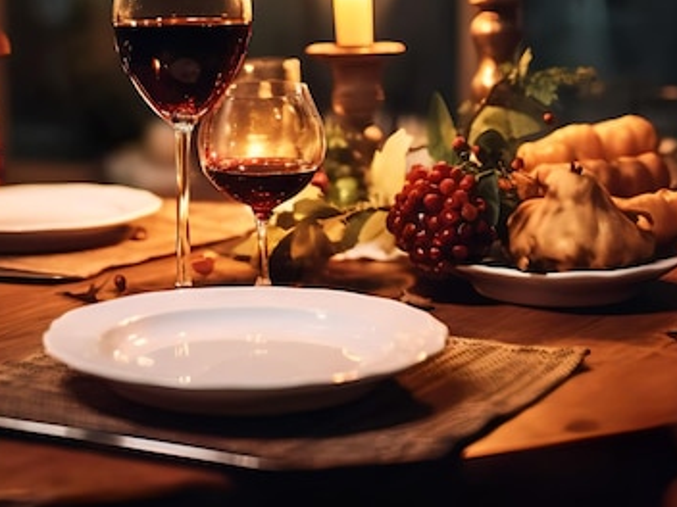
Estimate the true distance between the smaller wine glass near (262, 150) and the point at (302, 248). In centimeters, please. 12.5 centimeters
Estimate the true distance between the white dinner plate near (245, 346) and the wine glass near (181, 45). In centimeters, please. 30.2 centimeters
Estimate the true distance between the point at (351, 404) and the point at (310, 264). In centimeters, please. 36.4 centimeters
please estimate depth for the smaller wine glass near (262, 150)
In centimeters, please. 162.3 centimeters
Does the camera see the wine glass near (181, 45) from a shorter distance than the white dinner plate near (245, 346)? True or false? false
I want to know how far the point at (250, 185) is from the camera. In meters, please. 1.626 meters
